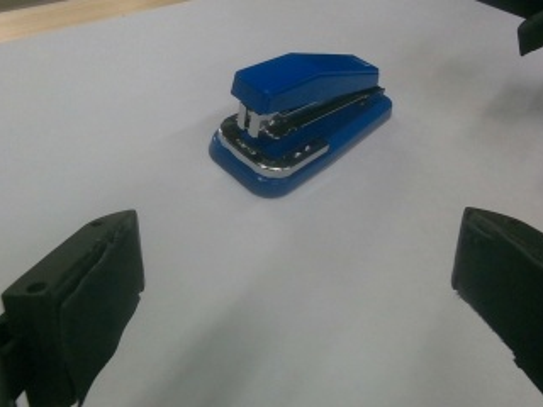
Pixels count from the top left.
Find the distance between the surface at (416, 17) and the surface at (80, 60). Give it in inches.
about 13.6in
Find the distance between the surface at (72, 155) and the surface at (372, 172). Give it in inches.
about 6.9in
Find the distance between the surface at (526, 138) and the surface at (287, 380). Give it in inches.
about 10.2in
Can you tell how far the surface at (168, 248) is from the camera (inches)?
about 6.8in
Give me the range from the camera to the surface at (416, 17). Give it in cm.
about 40.5cm
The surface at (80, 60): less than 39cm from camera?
yes
